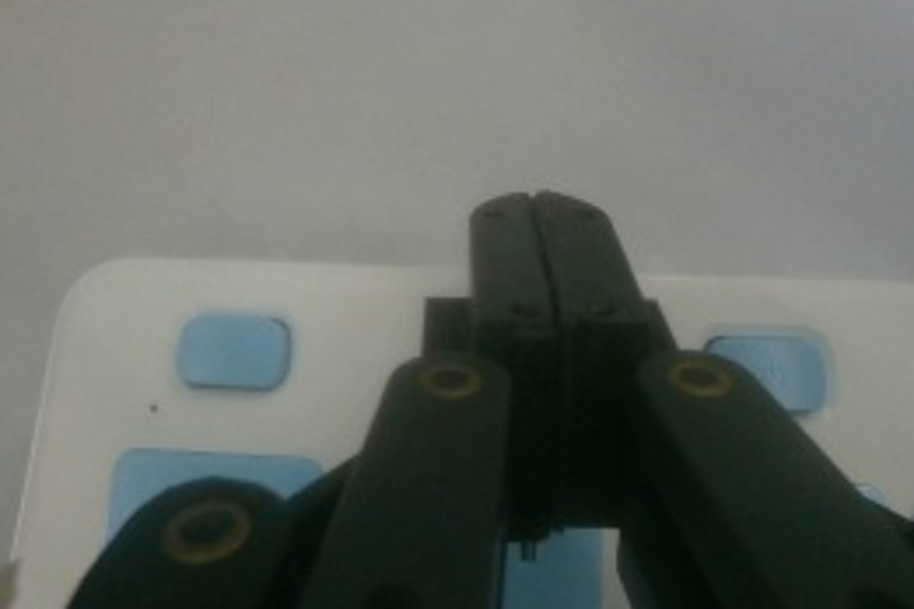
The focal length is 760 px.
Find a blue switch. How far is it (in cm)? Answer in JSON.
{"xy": [236, 344], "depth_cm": 12.3}
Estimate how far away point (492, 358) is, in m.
0.076
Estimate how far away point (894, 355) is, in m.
0.118
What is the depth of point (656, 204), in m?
0.159
